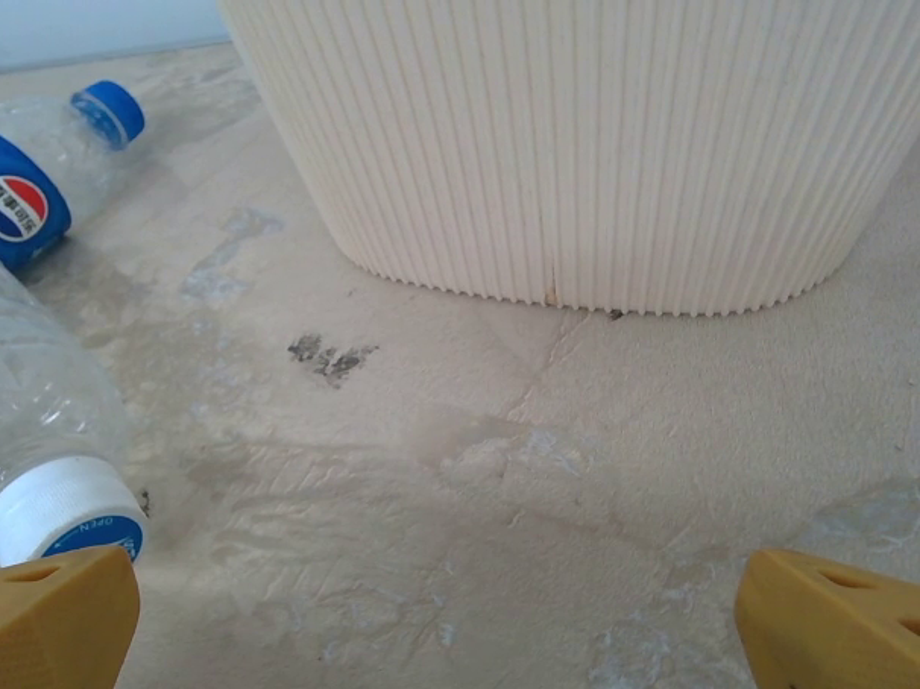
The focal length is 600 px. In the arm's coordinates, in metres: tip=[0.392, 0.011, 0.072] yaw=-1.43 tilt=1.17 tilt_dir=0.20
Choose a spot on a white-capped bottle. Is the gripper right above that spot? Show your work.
White-capped bottle: pixel (40, 410)
Spot straight below the gripper: (476, 669)
Gap right in the picture ~ -0.106 m
Gap up in the picture ~ 0.054 m
Picture right, in the arm's axes = (cos(yaw), sin(yaw)) = (cos(-1.43), sin(-1.43)) = (0.140, -0.990)
Picture up, in the arm's axes = (-sin(yaw), cos(yaw)) = (0.990, 0.140)
Move = gap right * picture right + gap up * picture up = -0.106 * (0.140, -0.990) + 0.054 * (0.990, 0.140) = (0.039, 0.112) m
Target = tip + move = (0.392, 0.011) + (0.039, 0.112) = (0.431, 0.123) m
Length of the move = sqrt(0.039**2 + 0.112**2) = 0.119 m
Lined up (within 0.02 m)? 0.119 >= 0.02, so no
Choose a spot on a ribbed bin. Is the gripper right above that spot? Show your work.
Ribbed bin: pixel (586, 137)
Spot straight below the gripper: (476, 669)
Gap right in the picture ~ 0.040 m
Gap up in the picture ~ 0.101 m
Picture right, in the arm's axes = (cos(yaw), sin(yaw)) = (cos(-1.43), sin(-1.43)) = (0.140, -0.990)
Picture up, in the arm's axes = (-sin(yaw), cos(yaw)) = (0.990, 0.140)
Move = gap right * picture right + gap up * picture up = 0.040 * (0.140, -0.990) + 0.101 * (0.990, 0.140) = (0.106, -0.025) m
Target = tip + move = (0.392, 0.011) + (0.106, -0.025) = (0.498, -0.014) m
Length of the move = sqrt(0.106**2 + (-0.025)**2) = 0.109 m
Lined up (within 0.02 m)? 0.109 >= 0.02, so no
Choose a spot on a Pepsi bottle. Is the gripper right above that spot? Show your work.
Pepsi bottle: pixel (17, 190)
Spot straight below the gripper: (476, 669)
Gap right in the picture ~ -0.182 m
Gap up in the picture ~ 0.180 m
Picture right, in the arm's axes = (cos(yaw), sin(yaw)) = (cos(-1.43), sin(-1.43)) = (0.140, -0.990)
Picture up, in the arm's axes = (-sin(yaw), cos(yaw)) = (0.990, 0.140)
Move = gap right * picture right + gap up * picture up = -0.182 * (0.140, -0.990) + 0.180 * (0.990, 0.140) = (0.153, 0.205) m
Target = tip + move = (0.392, 0.011) + (0.153, 0.205) = (0.545, 0.216) m
Length of the move = sqrt(0.153**2 + 0.205**2) = 0.256 m
Lined up (within 0.02 m)? 0.256 >= 0.02, so no
